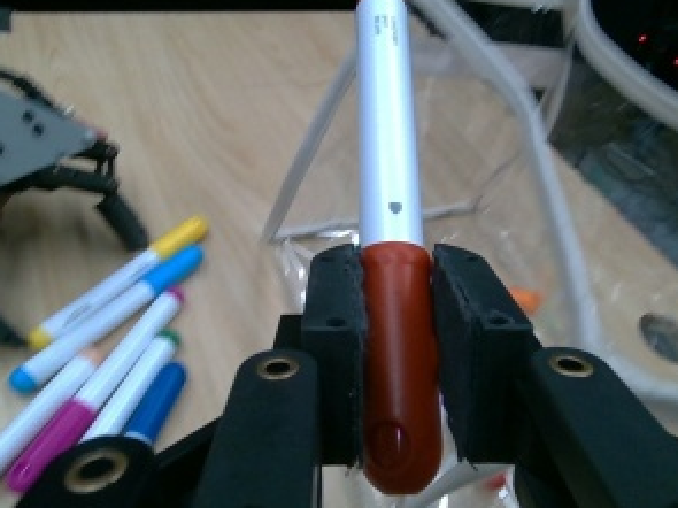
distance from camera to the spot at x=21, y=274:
32.3 centimetres
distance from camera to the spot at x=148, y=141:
42.7 centimetres
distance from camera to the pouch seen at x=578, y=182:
53.0 centimetres
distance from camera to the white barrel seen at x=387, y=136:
14.2 centimetres
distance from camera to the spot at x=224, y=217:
39.1 centimetres
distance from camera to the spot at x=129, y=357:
28.9 centimetres
